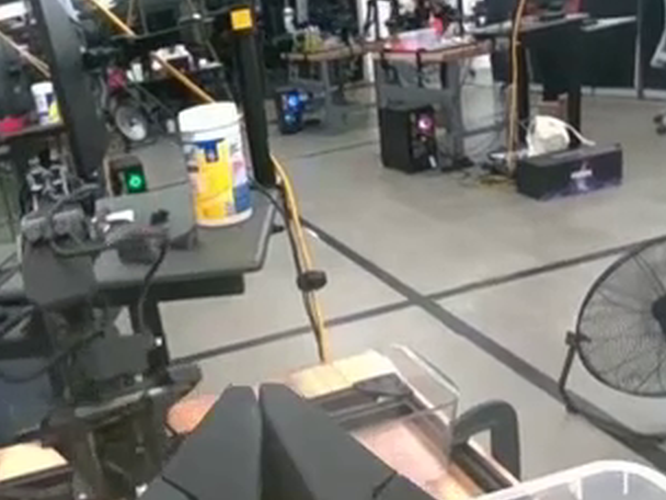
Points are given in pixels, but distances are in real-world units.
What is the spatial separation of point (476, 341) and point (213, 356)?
1.06m

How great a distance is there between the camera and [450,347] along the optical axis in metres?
2.89

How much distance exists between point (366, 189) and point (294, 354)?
2.45 metres

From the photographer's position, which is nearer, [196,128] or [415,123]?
[196,128]

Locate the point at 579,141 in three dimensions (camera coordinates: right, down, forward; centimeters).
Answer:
(147.6, -65.8, 480.2)

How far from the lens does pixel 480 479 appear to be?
0.79 meters

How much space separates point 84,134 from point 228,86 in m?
0.46

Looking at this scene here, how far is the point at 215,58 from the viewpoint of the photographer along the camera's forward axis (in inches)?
58.62

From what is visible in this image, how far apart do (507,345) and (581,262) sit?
0.88m

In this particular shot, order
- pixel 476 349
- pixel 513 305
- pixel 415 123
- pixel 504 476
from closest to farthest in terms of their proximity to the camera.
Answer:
1. pixel 504 476
2. pixel 476 349
3. pixel 513 305
4. pixel 415 123

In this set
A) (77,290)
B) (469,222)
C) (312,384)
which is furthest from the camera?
(469,222)

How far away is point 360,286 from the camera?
11.729 feet

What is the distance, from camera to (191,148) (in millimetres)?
1272

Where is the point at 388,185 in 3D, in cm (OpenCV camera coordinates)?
(36.4, -45.0, 523.2)

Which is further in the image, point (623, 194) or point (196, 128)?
point (623, 194)

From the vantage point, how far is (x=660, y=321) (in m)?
2.20

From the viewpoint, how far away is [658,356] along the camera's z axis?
2230 millimetres

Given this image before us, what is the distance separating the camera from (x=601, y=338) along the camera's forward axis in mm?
2240

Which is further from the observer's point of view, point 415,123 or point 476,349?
point 415,123

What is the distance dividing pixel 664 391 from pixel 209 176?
1593mm

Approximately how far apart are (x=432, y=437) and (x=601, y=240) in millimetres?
3153

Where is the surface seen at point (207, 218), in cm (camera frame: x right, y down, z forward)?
(-23.6, -5.9, 131.1)

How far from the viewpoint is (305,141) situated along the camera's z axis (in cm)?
697.0
